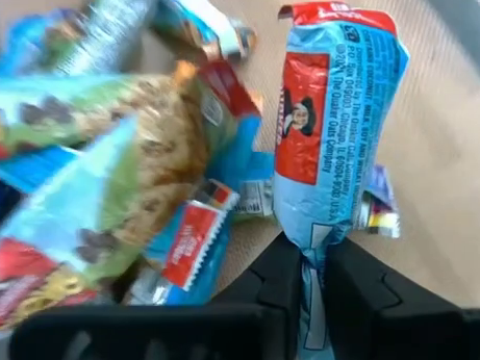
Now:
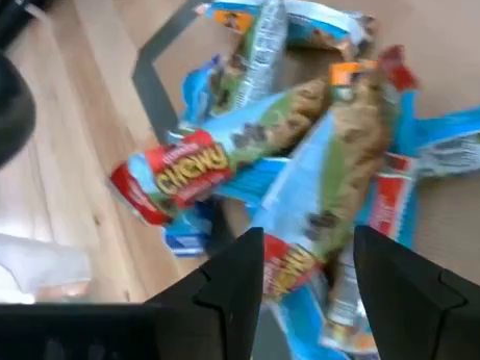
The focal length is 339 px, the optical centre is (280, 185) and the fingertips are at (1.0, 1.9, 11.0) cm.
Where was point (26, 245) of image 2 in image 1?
out of view
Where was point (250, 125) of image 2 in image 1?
[54, 100]
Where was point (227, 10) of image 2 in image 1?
out of view
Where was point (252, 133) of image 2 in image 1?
[53, 111]
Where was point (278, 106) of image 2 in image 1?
[103, 89]
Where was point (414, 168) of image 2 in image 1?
[232, 202]
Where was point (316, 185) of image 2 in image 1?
[98, 196]
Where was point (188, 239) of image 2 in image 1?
out of view
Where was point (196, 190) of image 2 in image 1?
out of view
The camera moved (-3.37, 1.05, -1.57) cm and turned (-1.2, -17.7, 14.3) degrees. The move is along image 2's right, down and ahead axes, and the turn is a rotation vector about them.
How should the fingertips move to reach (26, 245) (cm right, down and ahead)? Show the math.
Same point in image 1: out of view, so can't triangulate
Depth by eye ≈ 24.7 cm
Right of the camera ≈ -18.8 cm
Down from the camera ≈ 4.4 cm
From the fingertips = (right, down, depth) - fingertips = (-18.8, 4.4, 24.7) - (1.0, 1.9, 11.0) = (-19.8, 2.5, 13.7) cm
Would closing now pinch that exact spot? no
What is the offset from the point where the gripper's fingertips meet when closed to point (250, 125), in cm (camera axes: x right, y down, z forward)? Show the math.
Same point in image 1: (54, 100)
Lens distortion: small
Without the rotation = (54, 100) rotated by (1.2, 17.7, -14.3) degrees = (169, 144)
Disparity in x = 169 - 250 = -81 px
Pixels from centre = 169 - 280 = -111 px
Depth = (focal length · move right - pixels from centre · move ahead) / disparity = (339 · (-3.37) - (-111) · (-1.57)) / (-81) = (-1142.43 - 174.27) / (-81) = -1316.7 / (-81) = 16.3 cm
Right of the camera = (x - centre x) · depth / focal length = (250 - 280) · 16.3 / 339 = -1.4 cm
Down from the camera = (y - centre y) · depth / focal length = (125 - 185) · 16.3 / 339 = -2.9 cm
From the fingertips = (right, down, depth) - fingertips = (-1.4, -2.9, 16.3) - (1.0, 1.9, 11.0) = (-2.4, -4.8, 5.3) cm
Would closing now pinch that exact spot? no
